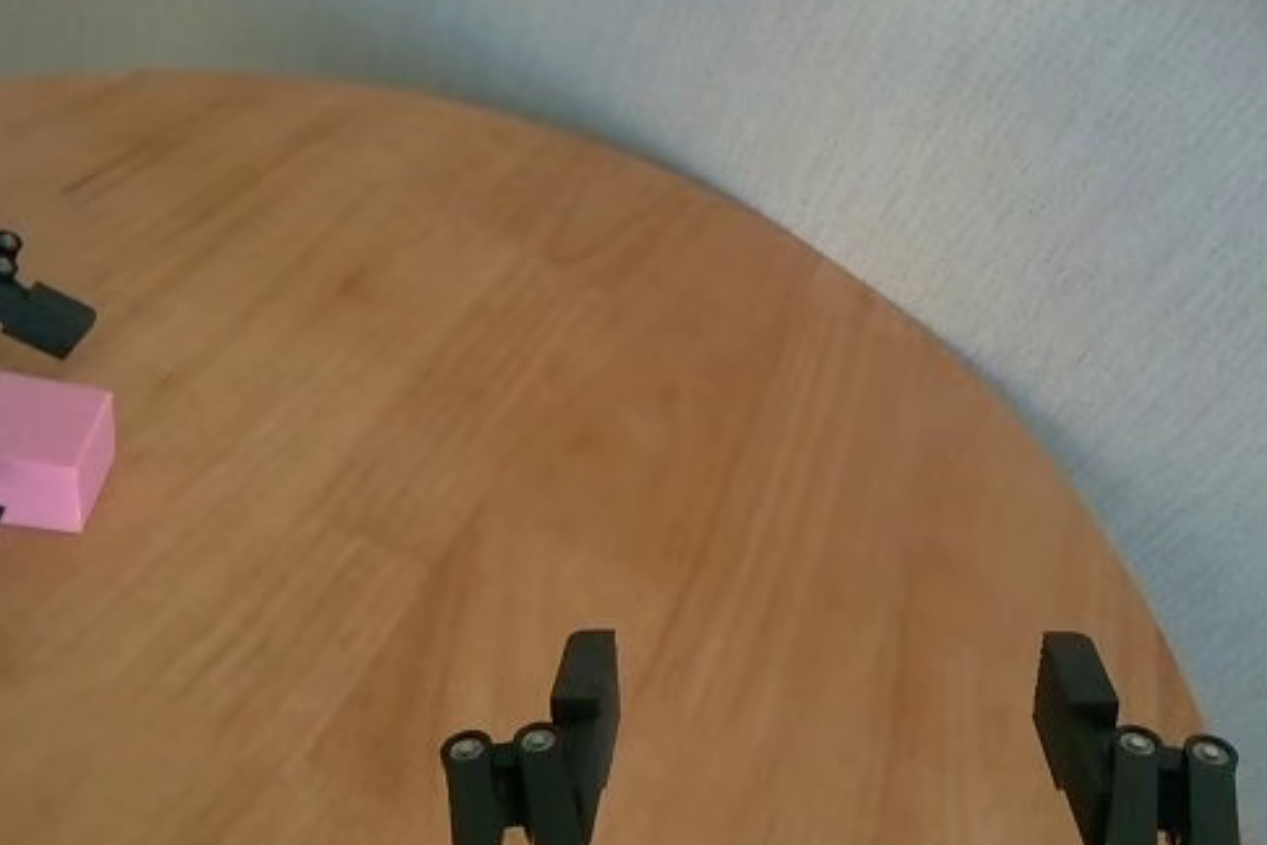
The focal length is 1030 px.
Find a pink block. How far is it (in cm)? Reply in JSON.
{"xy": [27, 449], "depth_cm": 27.2}
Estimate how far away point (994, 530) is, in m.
0.444
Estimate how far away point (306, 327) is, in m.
0.378
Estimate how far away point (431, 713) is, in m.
0.296
